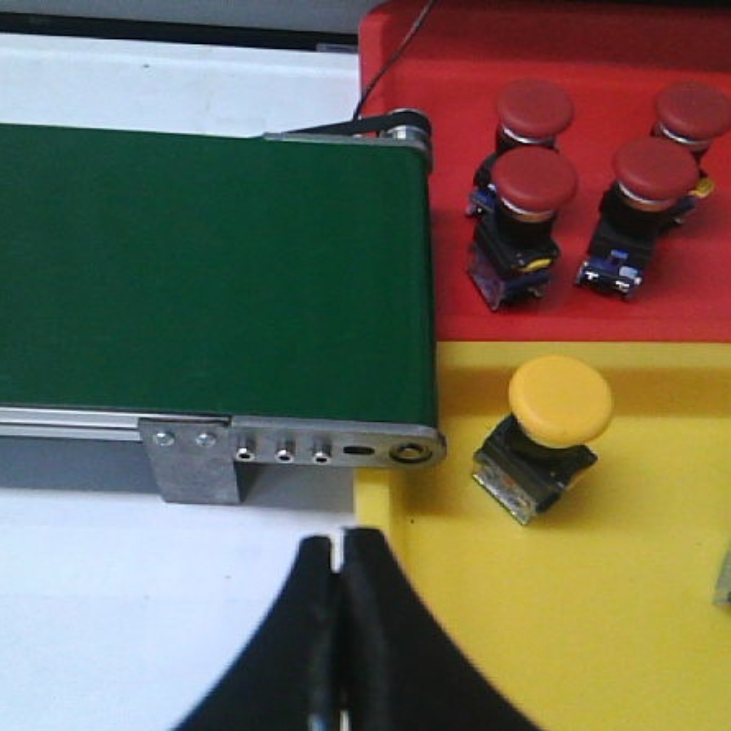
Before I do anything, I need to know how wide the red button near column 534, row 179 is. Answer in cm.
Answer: 3.6 centimetres
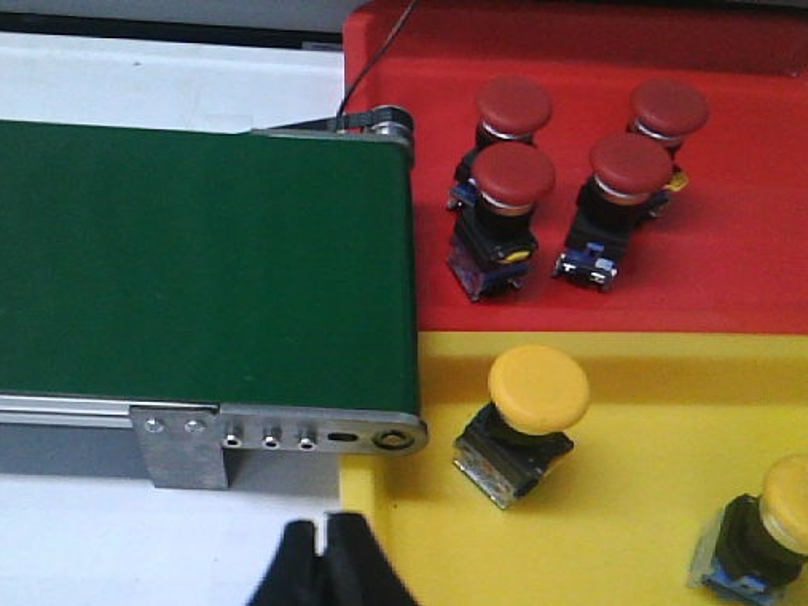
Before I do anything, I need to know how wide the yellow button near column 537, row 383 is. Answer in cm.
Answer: 3.7 centimetres
